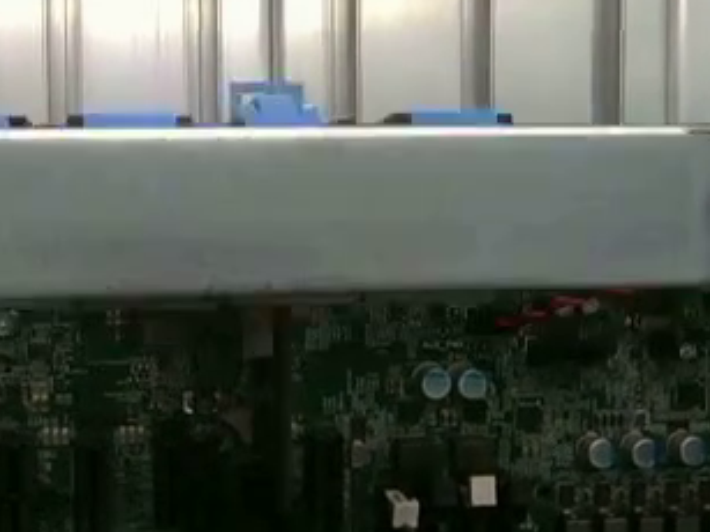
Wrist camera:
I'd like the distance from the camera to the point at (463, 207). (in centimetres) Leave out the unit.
9.6
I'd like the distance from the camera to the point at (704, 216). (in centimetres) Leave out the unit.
10.2
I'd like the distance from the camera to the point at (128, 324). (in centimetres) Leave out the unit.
23.5
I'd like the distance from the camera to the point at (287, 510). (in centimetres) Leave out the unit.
24.4
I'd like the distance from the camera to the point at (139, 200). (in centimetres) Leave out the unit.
8.8
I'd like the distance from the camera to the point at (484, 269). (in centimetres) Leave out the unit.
9.7
